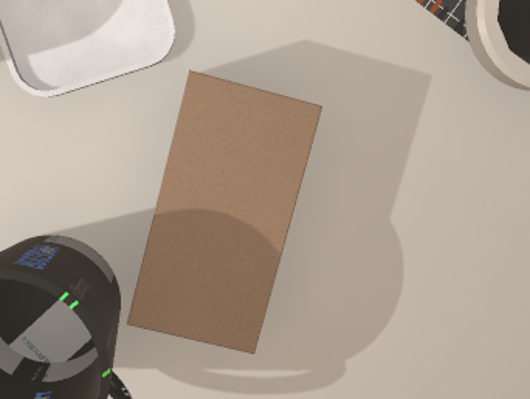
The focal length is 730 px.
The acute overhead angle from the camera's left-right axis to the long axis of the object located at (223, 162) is 75°.
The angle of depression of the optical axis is 81°.
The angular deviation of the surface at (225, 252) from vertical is 90°.
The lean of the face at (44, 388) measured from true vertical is 3°.
